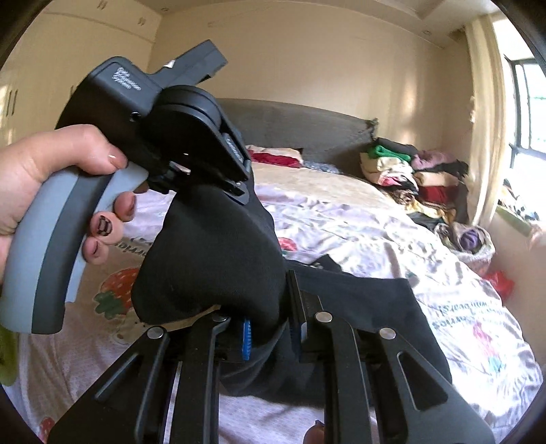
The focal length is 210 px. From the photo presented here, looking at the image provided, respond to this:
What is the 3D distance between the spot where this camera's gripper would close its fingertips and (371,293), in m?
0.203

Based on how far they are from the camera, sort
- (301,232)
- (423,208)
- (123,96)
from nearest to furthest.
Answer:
(123,96), (301,232), (423,208)

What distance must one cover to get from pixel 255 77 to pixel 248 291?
8.072 ft

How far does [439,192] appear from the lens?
4.186 feet

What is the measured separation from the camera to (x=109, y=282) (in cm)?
21.9

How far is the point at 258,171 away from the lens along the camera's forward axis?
1.218 meters

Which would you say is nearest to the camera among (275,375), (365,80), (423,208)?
(275,375)

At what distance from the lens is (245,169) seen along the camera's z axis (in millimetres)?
128

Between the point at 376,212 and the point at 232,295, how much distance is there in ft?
2.194

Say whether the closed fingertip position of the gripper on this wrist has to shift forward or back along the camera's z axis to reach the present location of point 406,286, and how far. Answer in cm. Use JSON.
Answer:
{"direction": "forward", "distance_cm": 13.5}

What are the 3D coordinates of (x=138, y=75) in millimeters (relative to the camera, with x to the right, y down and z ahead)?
(-64, -72, 66)

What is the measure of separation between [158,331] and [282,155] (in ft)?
5.725

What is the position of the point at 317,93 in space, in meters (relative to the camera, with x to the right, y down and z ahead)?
(0.490, -1.399, 1.887)

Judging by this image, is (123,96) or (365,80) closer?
(123,96)

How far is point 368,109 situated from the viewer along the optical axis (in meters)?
1.863

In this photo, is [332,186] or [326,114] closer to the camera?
[332,186]

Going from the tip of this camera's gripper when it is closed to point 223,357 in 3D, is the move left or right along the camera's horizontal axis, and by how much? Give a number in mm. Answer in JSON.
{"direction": "left", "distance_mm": 19}

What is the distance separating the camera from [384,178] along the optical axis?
4.623 feet

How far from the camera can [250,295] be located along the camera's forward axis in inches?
3.54

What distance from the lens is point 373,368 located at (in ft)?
0.181

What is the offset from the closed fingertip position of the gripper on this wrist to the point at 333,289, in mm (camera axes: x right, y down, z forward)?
(85, 54, 141)

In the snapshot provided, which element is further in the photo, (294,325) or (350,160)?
(350,160)

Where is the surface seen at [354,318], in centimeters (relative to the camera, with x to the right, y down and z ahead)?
(10.1, 11.5, 22.3)

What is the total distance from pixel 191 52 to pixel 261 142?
1.926 m

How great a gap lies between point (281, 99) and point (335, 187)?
142.1 cm

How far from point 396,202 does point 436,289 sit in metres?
1.249

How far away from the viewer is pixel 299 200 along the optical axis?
656 millimetres
